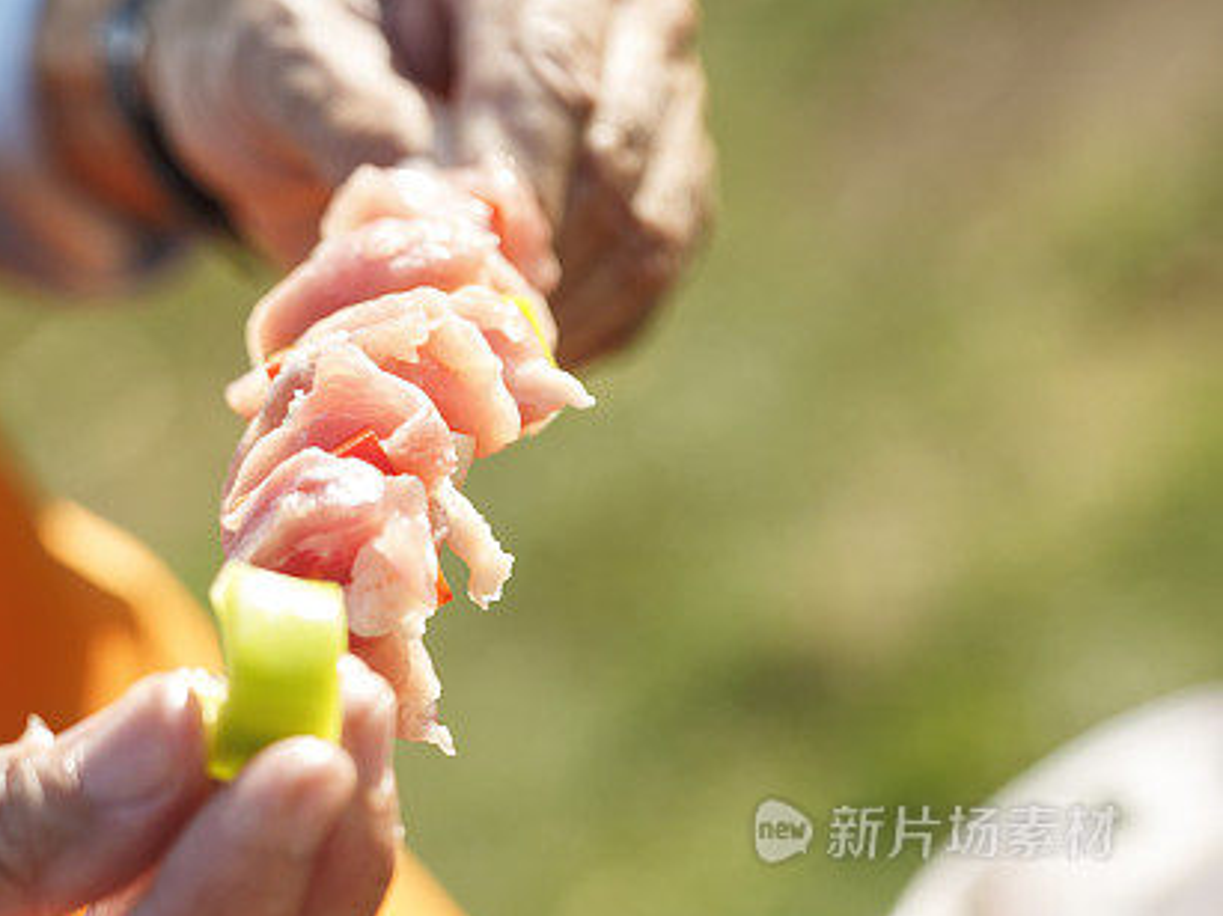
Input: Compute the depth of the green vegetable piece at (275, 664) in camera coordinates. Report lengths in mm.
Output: 646 millimeters
